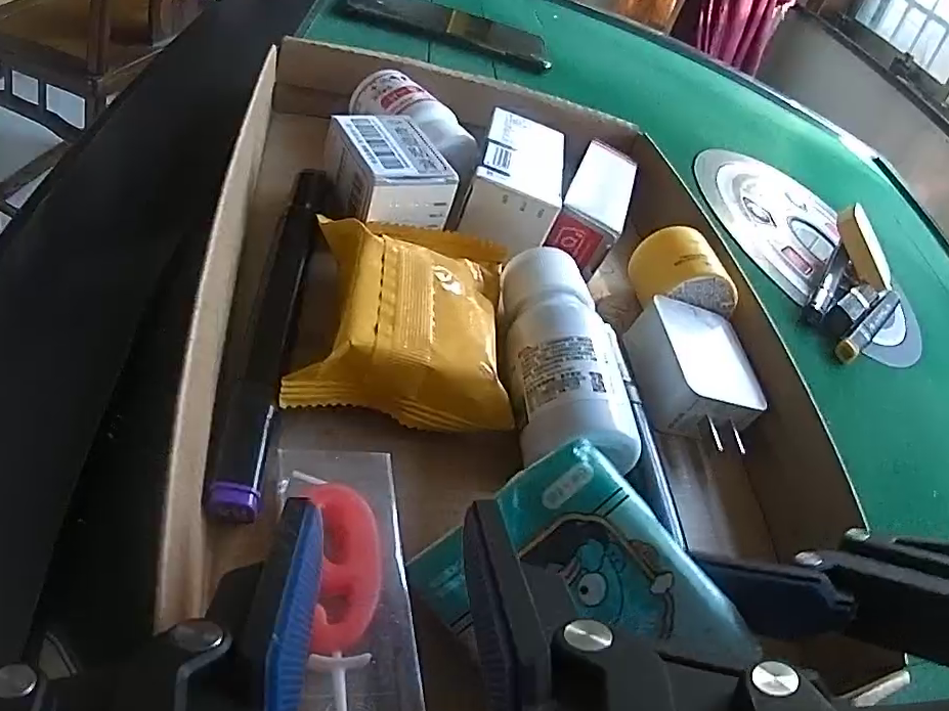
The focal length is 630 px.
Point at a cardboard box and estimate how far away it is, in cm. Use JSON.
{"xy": [513, 195], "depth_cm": 21.6}
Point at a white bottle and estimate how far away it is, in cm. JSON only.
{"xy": [564, 381], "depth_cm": 16.2}
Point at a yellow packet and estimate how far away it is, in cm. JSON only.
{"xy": [411, 353], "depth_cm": 15.9}
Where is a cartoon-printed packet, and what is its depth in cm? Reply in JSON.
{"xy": [570, 509], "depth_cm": 13.6}
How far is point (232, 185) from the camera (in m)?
0.185
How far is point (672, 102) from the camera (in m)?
0.483
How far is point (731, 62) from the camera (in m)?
1.138
